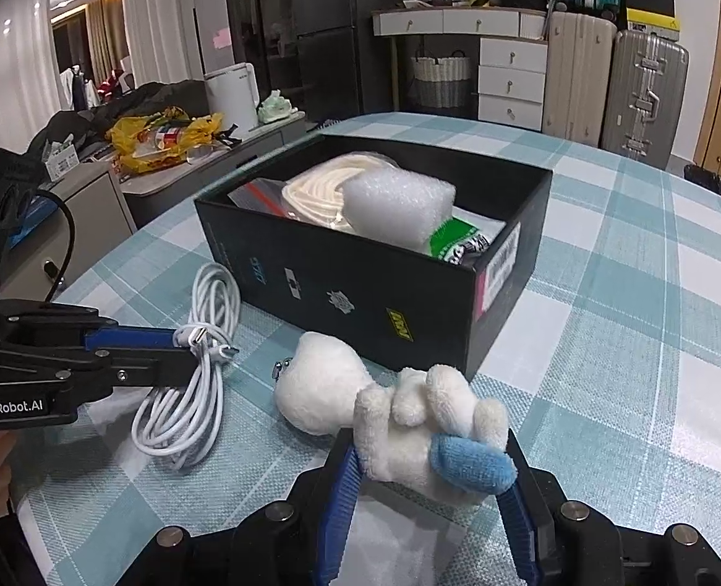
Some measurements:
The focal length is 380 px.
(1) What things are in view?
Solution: A white plush toy, a bundled white cable, an open black box with items inside, robot grippers, suitcases, drawers and a yellow bag are in view.
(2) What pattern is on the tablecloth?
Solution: Blue-green and white checks.
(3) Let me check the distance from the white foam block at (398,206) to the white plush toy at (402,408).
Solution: The vector from the white foam block at (398,206) to the white plush toy at (402,408) has a length of 0.073 meters.
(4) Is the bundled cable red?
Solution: No, the cable is white.
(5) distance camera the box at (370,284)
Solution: From where the picture was taken, the box at (370,284) is about 0.156 meters away.
